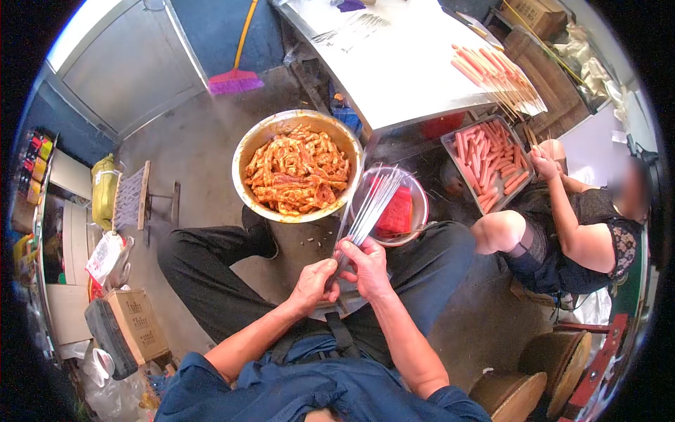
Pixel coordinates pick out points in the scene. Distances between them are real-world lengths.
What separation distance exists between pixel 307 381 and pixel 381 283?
20.6cm

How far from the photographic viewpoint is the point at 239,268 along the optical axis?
73.1cm

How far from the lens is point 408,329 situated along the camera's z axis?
0.338 m

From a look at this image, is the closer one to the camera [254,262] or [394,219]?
[394,219]

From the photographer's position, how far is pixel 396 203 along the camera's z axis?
618 millimetres

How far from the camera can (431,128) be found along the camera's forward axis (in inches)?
34.35

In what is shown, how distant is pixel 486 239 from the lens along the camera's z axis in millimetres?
477

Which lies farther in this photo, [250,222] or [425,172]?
[425,172]

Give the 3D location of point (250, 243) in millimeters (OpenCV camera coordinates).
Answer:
(-254, 80, 599)

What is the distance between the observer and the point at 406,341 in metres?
0.331

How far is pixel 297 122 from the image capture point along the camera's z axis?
55.4 cm

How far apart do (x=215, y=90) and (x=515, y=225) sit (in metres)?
1.382

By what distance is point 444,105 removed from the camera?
1.319 ft

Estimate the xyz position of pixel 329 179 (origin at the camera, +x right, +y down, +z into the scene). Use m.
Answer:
(-0.017, -0.088, 0.514)

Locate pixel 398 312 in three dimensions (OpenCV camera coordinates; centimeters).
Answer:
(11.1, 17.2, 34.9)

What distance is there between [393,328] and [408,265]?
13.9 cm

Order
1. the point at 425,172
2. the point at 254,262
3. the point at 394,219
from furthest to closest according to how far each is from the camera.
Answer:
the point at 425,172, the point at 254,262, the point at 394,219

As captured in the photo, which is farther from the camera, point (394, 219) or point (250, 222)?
point (250, 222)

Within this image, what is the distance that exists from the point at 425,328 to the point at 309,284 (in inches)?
10.55

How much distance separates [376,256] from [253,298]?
27.8 cm

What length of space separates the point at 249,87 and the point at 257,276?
2.974 ft

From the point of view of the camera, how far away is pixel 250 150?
1.647 feet

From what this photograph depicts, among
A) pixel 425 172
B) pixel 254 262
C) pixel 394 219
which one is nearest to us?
pixel 394 219
